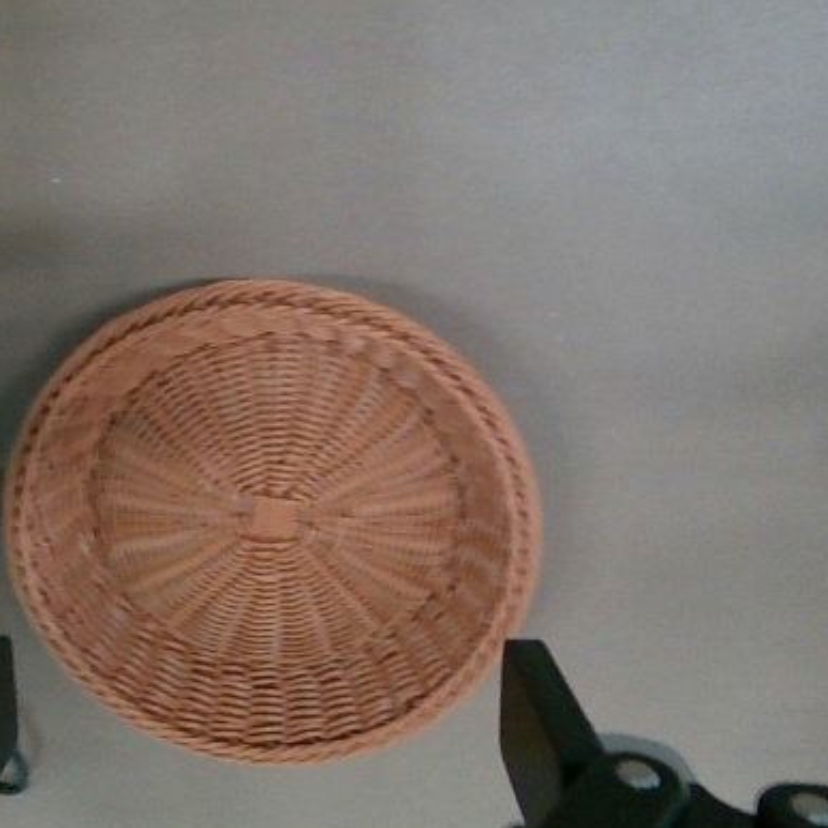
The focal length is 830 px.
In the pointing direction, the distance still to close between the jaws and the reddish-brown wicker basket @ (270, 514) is 0.321 meters.
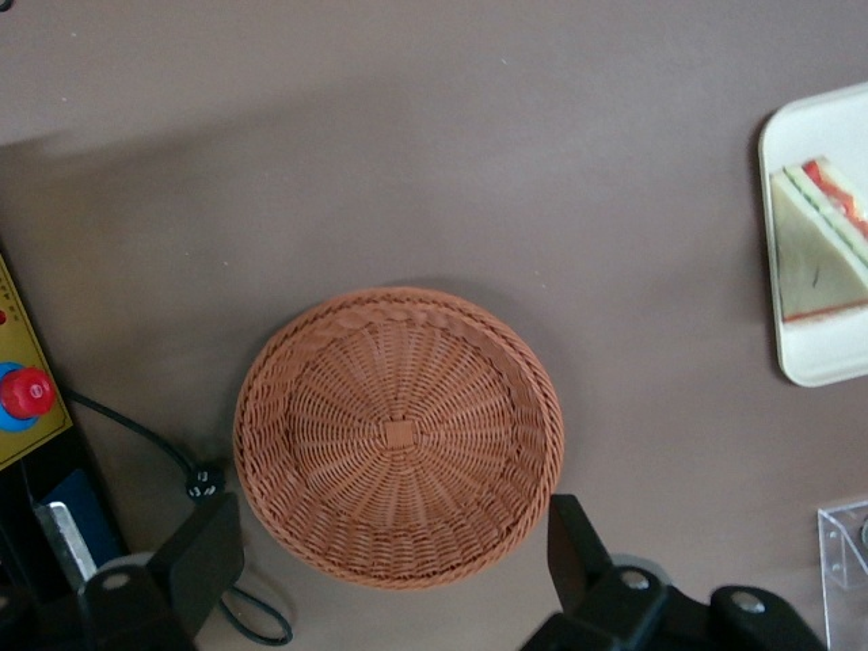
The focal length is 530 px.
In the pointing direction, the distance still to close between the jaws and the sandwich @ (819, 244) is 0.285 meters.
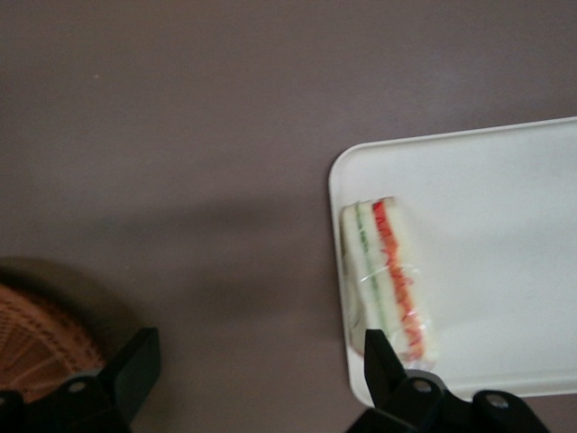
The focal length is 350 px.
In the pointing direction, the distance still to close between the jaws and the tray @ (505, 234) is 0.169 meters.
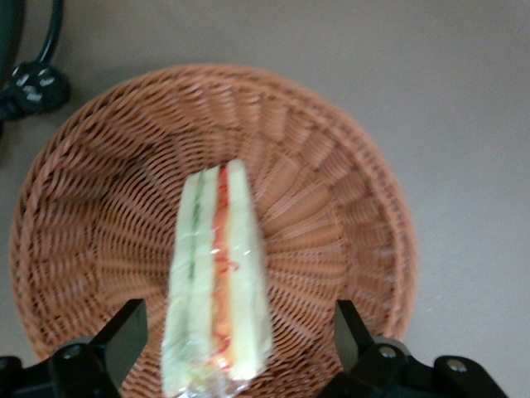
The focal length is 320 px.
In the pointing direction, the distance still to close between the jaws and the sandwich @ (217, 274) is 0.027 meters.
